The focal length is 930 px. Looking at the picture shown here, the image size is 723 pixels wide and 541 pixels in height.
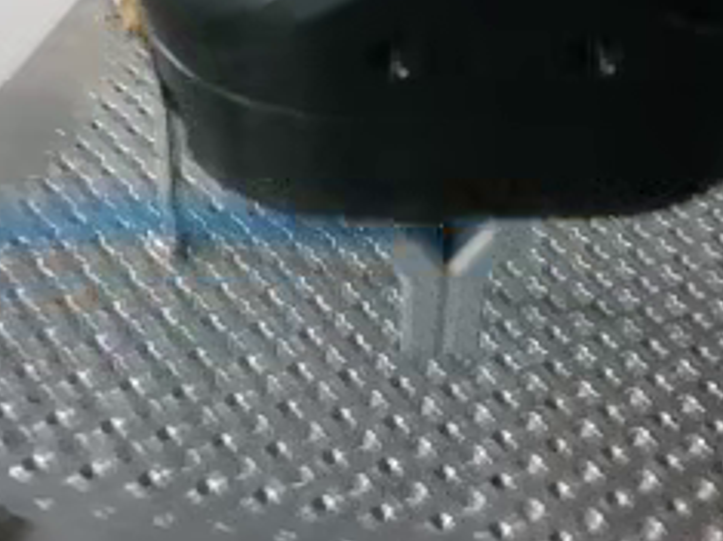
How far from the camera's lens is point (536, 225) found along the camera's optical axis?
0.44 meters

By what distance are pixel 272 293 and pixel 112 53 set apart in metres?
0.23

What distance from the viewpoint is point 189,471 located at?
1.060 feet

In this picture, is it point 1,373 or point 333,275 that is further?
point 333,275

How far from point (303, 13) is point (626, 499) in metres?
0.29

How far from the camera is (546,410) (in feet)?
1.16

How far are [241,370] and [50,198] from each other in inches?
5.60

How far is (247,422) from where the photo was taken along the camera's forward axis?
1.120ft

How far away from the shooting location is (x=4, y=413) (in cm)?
34.0

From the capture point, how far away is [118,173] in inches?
17.82

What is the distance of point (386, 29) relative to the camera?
0.08 metres

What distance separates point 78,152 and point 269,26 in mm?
409

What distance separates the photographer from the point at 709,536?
1.043ft

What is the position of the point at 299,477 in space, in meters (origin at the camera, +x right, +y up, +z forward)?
(-0.021, -0.072, 0.325)

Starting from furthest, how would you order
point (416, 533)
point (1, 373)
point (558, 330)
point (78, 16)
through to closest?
point (78, 16) → point (558, 330) → point (1, 373) → point (416, 533)

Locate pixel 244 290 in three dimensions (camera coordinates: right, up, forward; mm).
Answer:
(-49, -8, 394)

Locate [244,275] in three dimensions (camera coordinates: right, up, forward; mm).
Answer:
(-50, -2, 401)

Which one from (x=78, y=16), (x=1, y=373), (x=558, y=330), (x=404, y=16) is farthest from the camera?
(x=78, y=16)

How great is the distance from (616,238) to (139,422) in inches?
9.16

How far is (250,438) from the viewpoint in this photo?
335mm

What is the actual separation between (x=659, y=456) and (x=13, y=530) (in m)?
0.22

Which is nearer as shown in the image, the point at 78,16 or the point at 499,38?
the point at 499,38

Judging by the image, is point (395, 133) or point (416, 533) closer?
point (395, 133)
